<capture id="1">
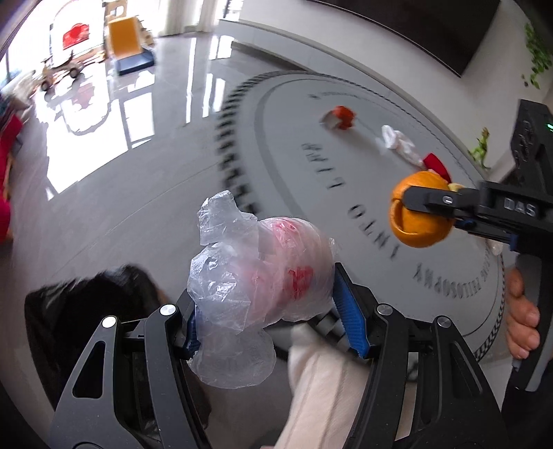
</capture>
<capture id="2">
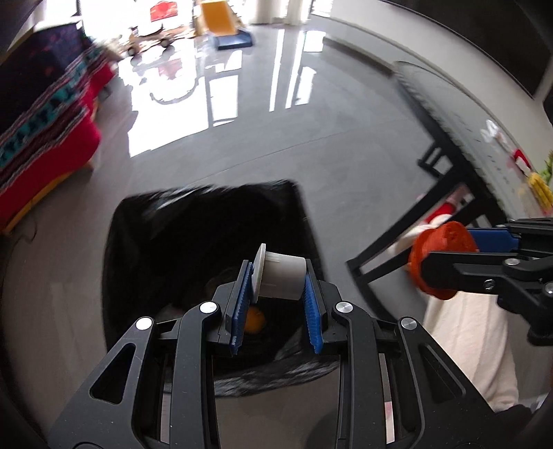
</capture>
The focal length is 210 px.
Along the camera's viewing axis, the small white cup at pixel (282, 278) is 103mm out.
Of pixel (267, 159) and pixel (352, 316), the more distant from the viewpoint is pixel (267, 159).
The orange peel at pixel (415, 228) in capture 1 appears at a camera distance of 131mm.
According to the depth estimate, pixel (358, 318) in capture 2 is 70mm from the camera.
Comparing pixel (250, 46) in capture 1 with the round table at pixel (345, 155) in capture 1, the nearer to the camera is the round table at pixel (345, 155) in capture 1.
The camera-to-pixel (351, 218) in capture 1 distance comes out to 223mm.
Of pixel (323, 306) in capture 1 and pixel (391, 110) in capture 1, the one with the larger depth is pixel (391, 110) in capture 1.
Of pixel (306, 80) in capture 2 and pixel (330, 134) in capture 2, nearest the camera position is pixel (330, 134) in capture 2.
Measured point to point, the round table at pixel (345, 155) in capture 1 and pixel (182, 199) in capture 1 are 553mm apart.
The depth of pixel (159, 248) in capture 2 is 341mm.
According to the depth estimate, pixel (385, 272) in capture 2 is 397mm from the camera.
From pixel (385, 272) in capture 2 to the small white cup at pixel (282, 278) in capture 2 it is 377mm.
